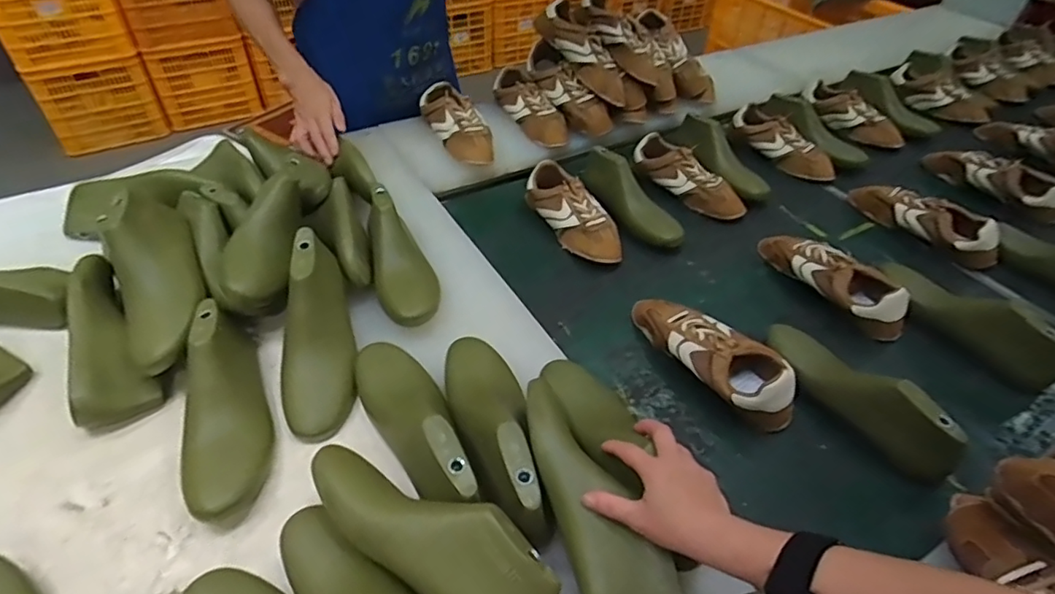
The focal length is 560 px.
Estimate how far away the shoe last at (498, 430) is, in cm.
58.8
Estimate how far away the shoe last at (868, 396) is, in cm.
72.4
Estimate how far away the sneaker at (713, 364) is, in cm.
77.1
